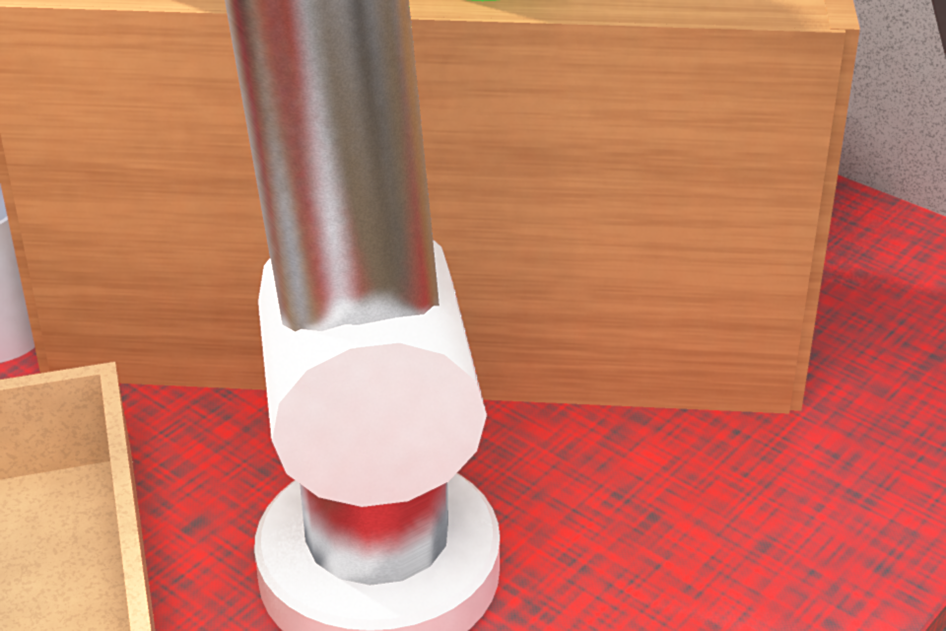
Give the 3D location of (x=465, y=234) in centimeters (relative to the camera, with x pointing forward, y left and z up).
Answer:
(103.5, 0.5, 5.1)

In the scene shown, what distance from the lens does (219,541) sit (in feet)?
3.318

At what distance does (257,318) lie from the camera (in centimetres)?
108.9

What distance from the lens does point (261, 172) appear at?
2.592 feet

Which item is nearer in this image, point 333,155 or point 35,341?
point 333,155

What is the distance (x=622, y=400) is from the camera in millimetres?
1109

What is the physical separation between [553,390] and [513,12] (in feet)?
0.904

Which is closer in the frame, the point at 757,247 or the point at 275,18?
the point at 275,18

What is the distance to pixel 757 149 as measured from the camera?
982mm

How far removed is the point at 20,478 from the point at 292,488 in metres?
0.188

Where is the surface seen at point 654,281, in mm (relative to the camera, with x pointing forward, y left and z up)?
(1047, -116, 22)

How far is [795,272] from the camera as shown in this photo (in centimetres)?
103.4

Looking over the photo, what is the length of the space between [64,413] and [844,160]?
0.657 meters

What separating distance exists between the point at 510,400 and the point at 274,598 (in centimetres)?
24.8

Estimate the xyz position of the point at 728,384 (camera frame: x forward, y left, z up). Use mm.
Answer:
(1093, -170, -45)

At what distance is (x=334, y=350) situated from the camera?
81.1 centimetres

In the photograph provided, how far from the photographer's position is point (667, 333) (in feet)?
3.515

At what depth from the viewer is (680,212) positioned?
3.325 feet

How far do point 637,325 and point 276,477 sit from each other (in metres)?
0.253

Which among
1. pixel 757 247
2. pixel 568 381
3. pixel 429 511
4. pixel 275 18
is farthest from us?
pixel 568 381

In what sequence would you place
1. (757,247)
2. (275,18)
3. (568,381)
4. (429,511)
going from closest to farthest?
1. (275,18)
2. (429,511)
3. (757,247)
4. (568,381)

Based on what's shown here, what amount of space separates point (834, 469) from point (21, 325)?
0.561m
